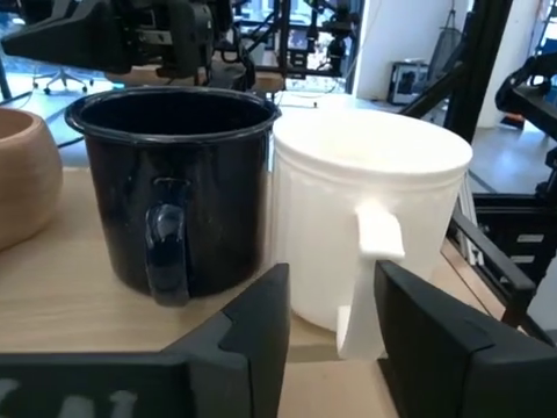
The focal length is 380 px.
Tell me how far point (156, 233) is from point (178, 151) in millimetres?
34

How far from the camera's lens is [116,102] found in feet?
0.678

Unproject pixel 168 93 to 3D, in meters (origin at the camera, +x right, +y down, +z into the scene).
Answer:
(-0.065, -0.069, 0.227)

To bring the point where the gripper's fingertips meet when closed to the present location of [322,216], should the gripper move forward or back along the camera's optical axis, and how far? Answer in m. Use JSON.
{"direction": "forward", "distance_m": 0.032}

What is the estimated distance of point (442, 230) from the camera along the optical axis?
0.150m

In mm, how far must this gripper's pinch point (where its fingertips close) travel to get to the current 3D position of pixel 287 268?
16

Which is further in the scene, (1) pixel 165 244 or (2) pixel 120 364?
(1) pixel 165 244

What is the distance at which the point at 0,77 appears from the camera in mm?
3590

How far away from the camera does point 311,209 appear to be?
14.3cm

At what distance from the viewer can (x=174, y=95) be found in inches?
9.00

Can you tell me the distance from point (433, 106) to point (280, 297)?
0.488 m

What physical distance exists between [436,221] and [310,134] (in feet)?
0.220

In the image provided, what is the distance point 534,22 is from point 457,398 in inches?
180.23

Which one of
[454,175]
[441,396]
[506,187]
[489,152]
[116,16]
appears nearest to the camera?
[441,396]

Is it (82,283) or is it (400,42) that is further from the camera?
(400,42)

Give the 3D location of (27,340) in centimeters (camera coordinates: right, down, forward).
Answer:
(-11.0, 5.8, 16.7)

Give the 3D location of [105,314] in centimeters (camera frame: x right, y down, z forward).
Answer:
(-8.3, 5.1, 18.4)

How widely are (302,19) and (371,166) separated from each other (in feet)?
7.362

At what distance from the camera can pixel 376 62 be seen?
4419 millimetres

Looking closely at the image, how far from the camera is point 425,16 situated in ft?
13.730

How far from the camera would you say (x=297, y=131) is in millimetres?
165

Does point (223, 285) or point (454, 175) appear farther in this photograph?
point (223, 285)

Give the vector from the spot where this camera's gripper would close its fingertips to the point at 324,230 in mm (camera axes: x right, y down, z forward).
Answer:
(2, -12, 34)

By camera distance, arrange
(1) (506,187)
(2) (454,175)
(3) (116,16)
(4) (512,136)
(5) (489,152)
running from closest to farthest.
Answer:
(2) (454,175)
(3) (116,16)
(1) (506,187)
(5) (489,152)
(4) (512,136)

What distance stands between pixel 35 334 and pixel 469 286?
226mm

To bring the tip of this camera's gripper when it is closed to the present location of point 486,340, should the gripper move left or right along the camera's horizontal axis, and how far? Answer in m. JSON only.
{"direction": "right", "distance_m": 0.019}

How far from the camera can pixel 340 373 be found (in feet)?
0.558
